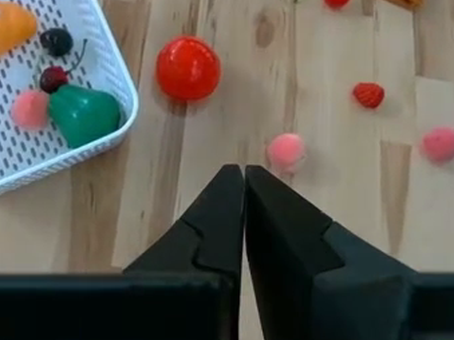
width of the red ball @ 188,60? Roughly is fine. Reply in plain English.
About 0.05 m.

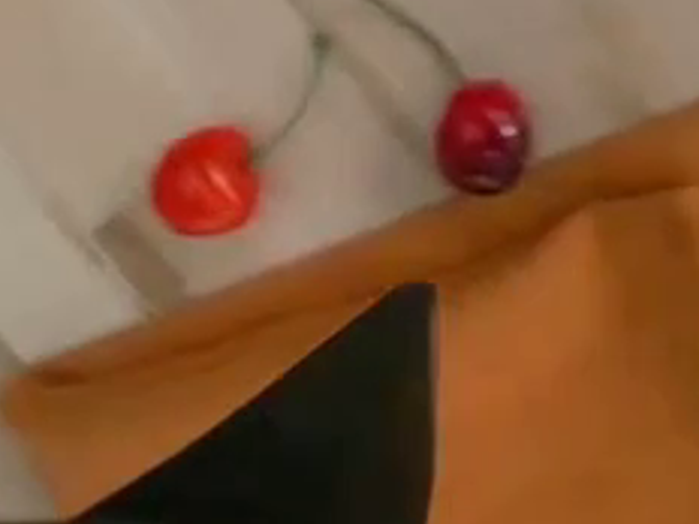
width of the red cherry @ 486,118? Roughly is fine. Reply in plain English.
About 0.02 m.

